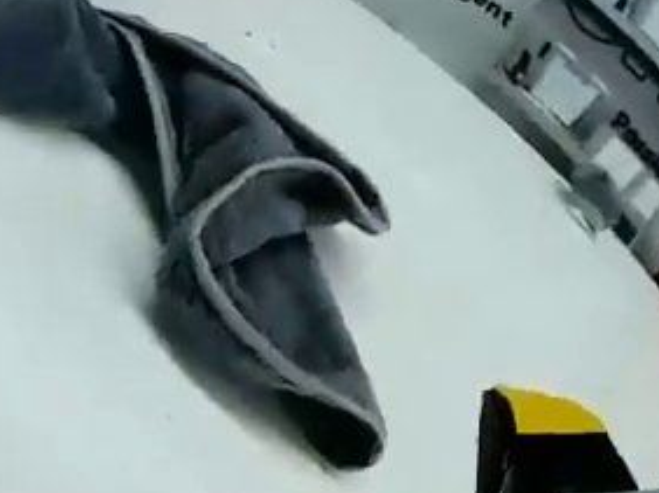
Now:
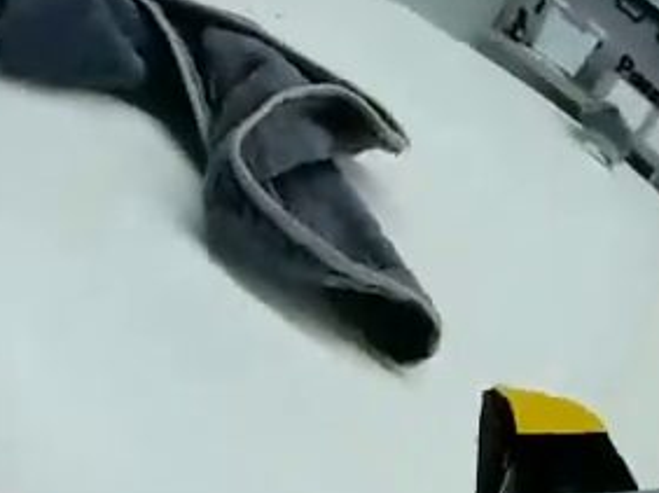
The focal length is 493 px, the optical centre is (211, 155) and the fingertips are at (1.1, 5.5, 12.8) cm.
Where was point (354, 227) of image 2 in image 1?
[314, 319]
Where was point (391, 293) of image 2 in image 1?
[334, 404]
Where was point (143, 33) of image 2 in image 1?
[119, 71]
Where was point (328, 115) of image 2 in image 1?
[305, 190]
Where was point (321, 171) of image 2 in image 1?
[291, 246]
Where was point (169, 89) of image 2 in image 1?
[139, 133]
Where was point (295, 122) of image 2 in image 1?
[268, 196]
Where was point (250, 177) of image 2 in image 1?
[207, 268]
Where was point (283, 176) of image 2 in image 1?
[247, 257]
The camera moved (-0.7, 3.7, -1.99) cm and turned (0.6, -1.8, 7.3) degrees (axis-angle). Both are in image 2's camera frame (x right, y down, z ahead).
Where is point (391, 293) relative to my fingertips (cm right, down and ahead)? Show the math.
Same point in image 1: (334, 404)
Lens distortion: too large to triangulate
Depth by eye ≈ 19.2 cm
Right of the camera ≈ 7.6 cm
Down from the camera ≈ 5.8 cm
Offset = (right, down, depth) - fingertips = (7.6, 5.8, 19.2) - (1.1, 5.5, 12.8) = (6.5, 0.3, 6.4) cm
If I closed now, would that point be between the fingertips? no
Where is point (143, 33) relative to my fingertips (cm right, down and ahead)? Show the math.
Same point in image 1: (119, 71)
Lens distortion: small
Without the rotation = (119, 71) rotated by (-0.6, 1.8, -7.3) degrees = (126, 88)
Parallax in y = 88 - 33 = 55 px
Pixels from centre = 88 - 155 = -67 px
Depth = (focal length × move down - pixels from centre × move ahead) / parallax = (493 × 3.7 - (-67) × (-1.99)) / 55 = (1824.1 - 133.33) / 55 = 1690.77 / 55 = 30.7 cm
Right of the camera ≈ -4.3 cm
Down from the camera ≈ -7.8 cm
Offset = (right, down, depth) - fingertips = (-4.3, -7.8, 30.7) - (1.1, 5.5, 12.8) = (-5.4, -13.3, 17.9) cm
If I closed now, would that point be between the fingertips? no
